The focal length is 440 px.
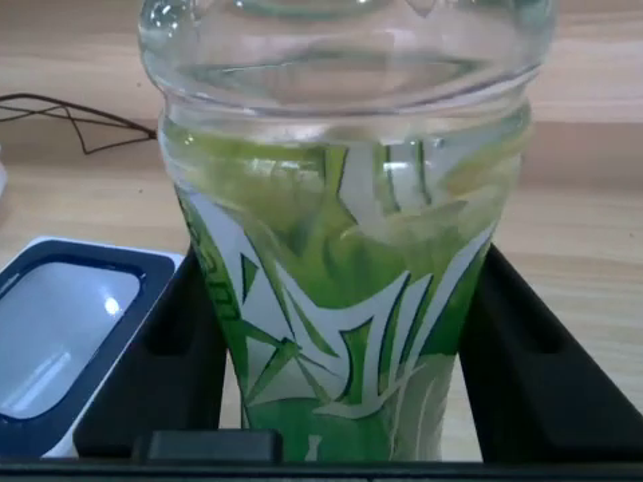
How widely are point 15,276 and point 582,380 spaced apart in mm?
225

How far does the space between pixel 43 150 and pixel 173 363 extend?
53.7 centimetres

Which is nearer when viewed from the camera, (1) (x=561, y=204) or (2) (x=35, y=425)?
(2) (x=35, y=425)

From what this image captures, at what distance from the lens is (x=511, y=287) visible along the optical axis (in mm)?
95

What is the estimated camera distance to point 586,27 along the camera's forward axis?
0.37m

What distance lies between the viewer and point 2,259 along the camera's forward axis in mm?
329

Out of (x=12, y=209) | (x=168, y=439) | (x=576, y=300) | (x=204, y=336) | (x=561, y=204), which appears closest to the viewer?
(x=168, y=439)

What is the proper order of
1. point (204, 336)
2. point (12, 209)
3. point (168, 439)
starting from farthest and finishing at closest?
point (12, 209) → point (204, 336) → point (168, 439)

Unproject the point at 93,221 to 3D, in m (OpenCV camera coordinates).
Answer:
(-0.193, -0.016, 0.359)

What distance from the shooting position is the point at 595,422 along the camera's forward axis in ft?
0.22

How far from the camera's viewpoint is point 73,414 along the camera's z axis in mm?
142

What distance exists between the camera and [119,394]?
0.232ft

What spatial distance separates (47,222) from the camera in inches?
14.39

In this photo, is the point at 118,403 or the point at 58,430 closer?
the point at 118,403

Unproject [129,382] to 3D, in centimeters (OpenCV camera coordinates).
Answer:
(-3.3, 2.4, 7.3)

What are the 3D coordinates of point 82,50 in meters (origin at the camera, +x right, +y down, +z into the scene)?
(-0.288, -0.230, 0.511)

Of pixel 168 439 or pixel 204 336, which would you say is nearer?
pixel 168 439

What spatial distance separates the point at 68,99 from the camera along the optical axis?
1.835ft

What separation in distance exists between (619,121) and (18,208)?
0.56 metres

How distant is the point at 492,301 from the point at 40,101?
0.65 m

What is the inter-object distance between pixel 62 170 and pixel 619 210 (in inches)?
19.99

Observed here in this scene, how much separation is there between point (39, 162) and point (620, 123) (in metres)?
0.60

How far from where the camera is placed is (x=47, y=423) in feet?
0.46
